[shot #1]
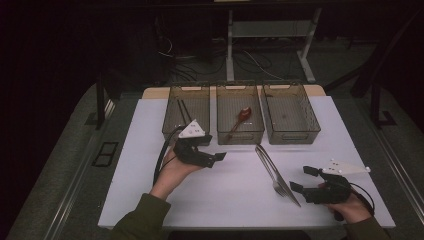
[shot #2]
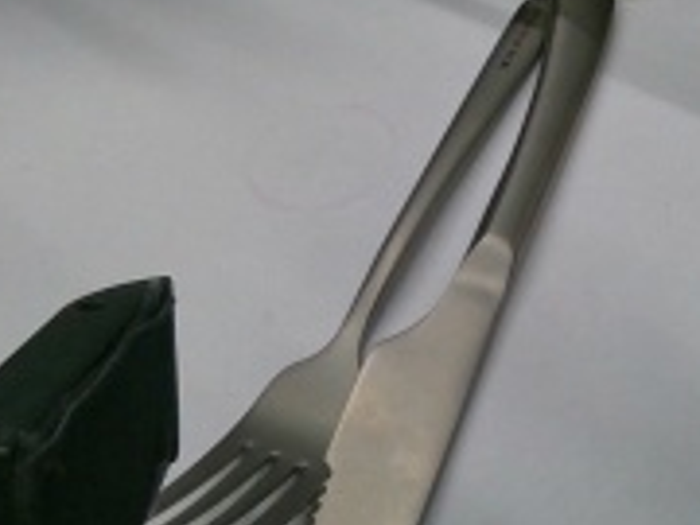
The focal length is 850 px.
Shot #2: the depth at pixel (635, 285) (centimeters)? 17.1
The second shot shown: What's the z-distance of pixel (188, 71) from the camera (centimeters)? 24.9
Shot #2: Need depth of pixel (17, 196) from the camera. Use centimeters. 22.7
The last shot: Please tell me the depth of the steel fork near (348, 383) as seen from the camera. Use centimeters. 16.9
